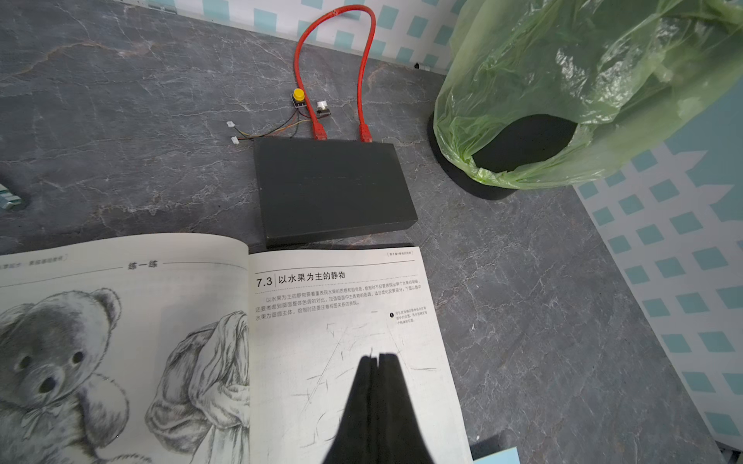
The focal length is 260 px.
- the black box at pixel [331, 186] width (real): 0.105 meters
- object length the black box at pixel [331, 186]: 0.159 meters
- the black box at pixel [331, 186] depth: 0.266 meters
